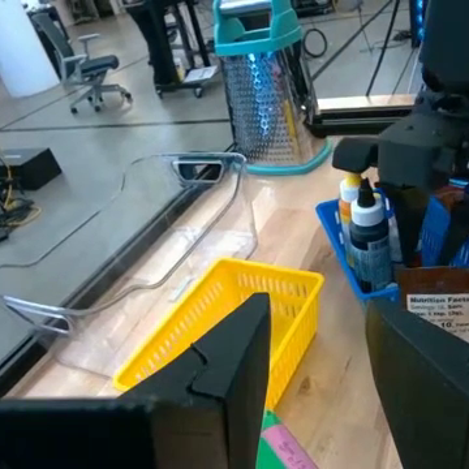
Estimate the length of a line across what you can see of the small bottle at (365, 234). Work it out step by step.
Real size ≈ 3.2 cm
Opposite edges: (351, 236), (389, 233)
Apparent size = √((389 − 351)² + (236 − 233)²) = 38 px
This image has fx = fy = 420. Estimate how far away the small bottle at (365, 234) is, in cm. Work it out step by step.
Distance = focal length × real size ÷ apparent size = 420 × 3.2 ÷ 38 = 35.4 cm
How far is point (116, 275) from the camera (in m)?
0.51
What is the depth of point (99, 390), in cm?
37.8
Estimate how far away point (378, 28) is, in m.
4.15
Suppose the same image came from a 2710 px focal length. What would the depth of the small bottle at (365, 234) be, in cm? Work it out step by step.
Distance = focal length × real size ÷ apparent size = 2710 × 3.2 ÷ 38 = 228.2 cm
